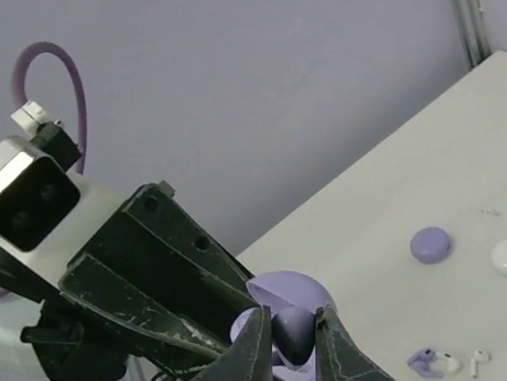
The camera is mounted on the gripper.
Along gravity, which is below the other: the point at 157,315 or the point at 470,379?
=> It's the point at 470,379.
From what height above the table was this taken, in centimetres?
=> The camera is at 48.8 centimetres.
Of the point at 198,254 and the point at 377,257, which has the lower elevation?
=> It's the point at 377,257.
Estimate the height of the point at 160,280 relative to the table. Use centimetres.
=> It's 34.2 centimetres up.
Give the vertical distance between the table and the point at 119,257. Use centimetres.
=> Its height is 36.4 centimetres.
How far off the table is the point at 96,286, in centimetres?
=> Its height is 36.8 centimetres.
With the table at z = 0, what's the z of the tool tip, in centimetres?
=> The drop is 37.9 centimetres.
